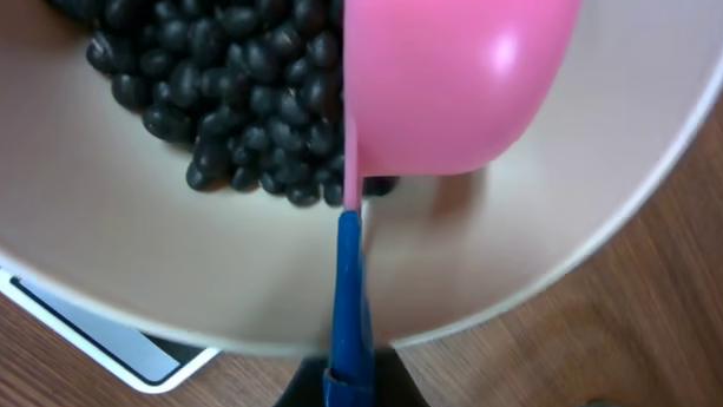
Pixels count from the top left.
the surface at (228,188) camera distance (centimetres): 12
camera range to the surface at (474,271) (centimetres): 9
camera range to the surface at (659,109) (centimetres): 8
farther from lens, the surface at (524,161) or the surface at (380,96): surface at (524,161)
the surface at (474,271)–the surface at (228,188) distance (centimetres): 7
